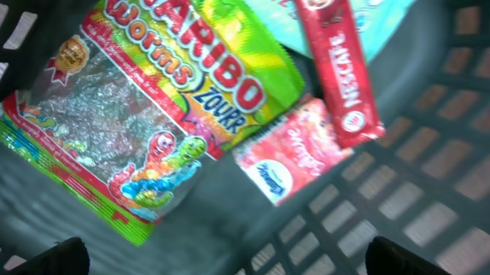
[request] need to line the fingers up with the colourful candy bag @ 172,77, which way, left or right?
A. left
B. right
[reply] A.
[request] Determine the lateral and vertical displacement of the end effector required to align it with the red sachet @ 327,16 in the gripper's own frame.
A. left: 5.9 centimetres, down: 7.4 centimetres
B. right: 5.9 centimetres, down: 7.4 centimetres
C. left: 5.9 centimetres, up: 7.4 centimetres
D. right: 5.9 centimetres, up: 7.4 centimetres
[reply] D.
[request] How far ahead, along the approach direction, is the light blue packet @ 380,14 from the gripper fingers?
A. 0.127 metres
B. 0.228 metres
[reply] A.
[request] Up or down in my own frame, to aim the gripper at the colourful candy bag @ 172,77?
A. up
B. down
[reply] A.
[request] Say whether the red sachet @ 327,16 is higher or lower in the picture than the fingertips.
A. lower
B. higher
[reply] B.
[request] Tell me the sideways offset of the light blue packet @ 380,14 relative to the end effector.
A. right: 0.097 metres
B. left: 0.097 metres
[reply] A.
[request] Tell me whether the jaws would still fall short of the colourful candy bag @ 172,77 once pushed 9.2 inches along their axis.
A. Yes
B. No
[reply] B.
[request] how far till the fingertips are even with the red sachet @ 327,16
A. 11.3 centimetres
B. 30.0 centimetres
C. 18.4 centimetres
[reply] A.
